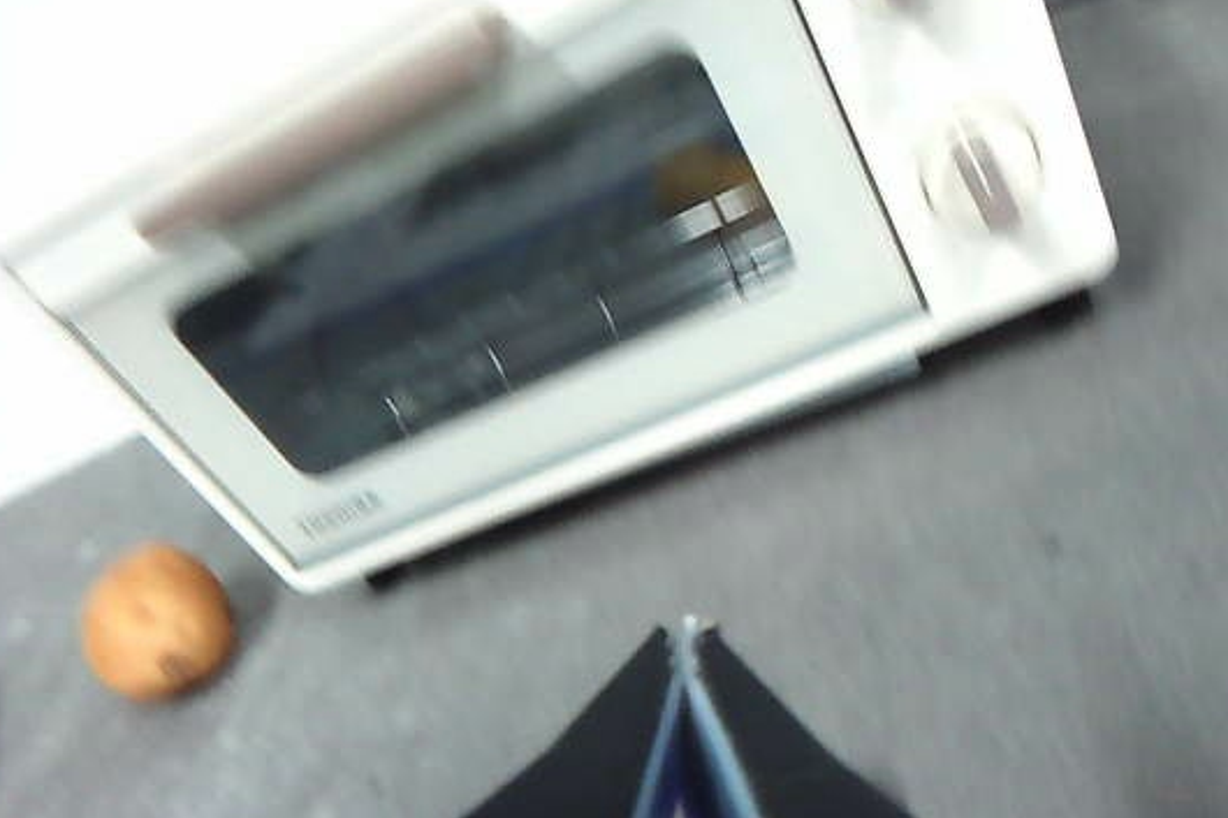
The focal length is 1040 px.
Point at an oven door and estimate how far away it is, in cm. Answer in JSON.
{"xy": [538, 290], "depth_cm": 37.5}
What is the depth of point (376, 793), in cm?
37.0
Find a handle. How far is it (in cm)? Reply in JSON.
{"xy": [330, 123], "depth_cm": 31.7}
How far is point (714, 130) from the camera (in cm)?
33.5
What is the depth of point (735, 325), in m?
0.376
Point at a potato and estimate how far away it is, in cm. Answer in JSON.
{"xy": [156, 622], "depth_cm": 47.7}
